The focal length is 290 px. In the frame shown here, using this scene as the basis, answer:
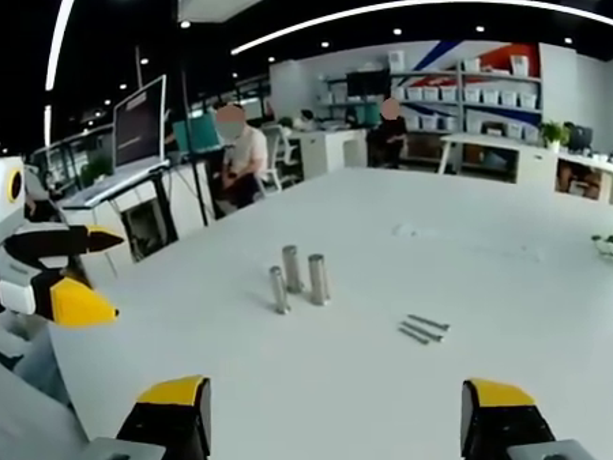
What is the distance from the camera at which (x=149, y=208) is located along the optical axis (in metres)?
2.202

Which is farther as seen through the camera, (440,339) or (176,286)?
(176,286)

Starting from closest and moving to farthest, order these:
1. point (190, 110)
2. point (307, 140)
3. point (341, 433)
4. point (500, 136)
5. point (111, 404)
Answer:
point (341, 433), point (111, 404), point (190, 110), point (307, 140), point (500, 136)

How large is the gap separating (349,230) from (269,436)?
431 millimetres

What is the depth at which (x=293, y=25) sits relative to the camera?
387.6 centimetres

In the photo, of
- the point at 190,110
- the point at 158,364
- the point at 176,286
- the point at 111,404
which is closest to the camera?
the point at 111,404

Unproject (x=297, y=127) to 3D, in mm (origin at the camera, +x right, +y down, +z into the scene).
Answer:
(-152, -1657, 4448)

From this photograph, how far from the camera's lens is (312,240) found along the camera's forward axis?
1.792 feet

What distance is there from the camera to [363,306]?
0.343 meters

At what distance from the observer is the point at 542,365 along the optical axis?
0.644 feet

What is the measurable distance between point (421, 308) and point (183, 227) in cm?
210.9

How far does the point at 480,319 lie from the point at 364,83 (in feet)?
13.251

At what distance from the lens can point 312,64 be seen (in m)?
5.349

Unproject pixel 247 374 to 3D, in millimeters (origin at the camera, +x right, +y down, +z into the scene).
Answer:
(-61, 144, 260)

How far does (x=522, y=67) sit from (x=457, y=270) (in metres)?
5.217

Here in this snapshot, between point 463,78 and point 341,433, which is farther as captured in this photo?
point 463,78

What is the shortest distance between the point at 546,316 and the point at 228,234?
1.994ft

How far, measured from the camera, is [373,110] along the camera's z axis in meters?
3.709

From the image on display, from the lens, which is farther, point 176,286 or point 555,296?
point 176,286

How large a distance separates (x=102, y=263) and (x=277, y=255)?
180.0 centimetres

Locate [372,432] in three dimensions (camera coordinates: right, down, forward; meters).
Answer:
(0.051, 0.160, 0.185)

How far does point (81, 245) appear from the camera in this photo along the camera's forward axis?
0.224 m

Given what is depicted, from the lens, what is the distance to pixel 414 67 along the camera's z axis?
459.4 cm
